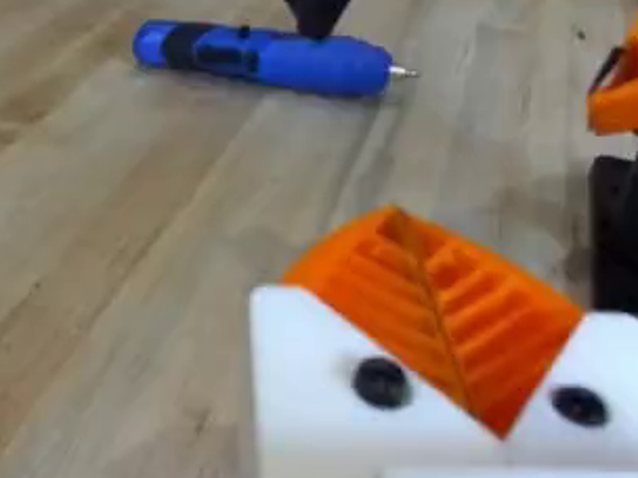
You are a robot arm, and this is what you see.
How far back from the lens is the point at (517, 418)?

11.8cm

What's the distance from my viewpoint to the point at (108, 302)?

40.1cm

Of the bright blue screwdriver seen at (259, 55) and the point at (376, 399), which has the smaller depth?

the point at (376, 399)

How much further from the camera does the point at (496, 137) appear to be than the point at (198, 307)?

17.7cm

